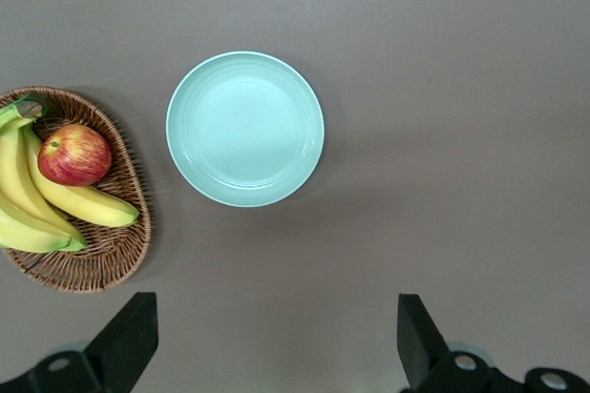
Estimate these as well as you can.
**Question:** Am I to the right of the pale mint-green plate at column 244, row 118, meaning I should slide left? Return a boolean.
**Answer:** true

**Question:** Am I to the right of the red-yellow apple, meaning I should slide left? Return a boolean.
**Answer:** true

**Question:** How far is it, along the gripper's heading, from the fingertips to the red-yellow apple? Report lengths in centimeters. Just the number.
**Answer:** 30.1

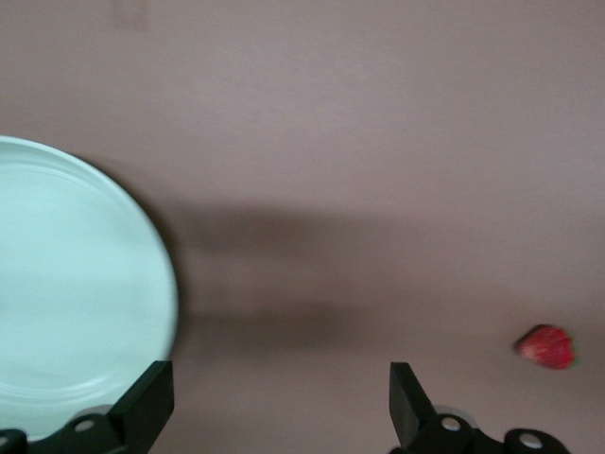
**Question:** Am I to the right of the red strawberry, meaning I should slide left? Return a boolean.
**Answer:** false

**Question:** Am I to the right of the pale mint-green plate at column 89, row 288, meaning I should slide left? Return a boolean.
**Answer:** true

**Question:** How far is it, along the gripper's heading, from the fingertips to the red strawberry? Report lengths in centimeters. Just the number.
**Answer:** 10.4

